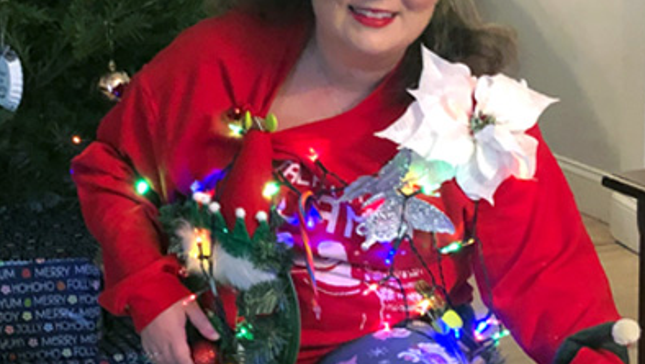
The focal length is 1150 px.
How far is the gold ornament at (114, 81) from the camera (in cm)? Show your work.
Edges: (125, 70), (107, 99)
Physical size ≈ 4.6 cm
Size in pixels = sqrt((125 - 107)^2 + (99 - 70)^2) = 34 px
Distance from the camera = focal length * physical size / size in pixels = 1150 * 4.6 / 34 = 155.6 cm
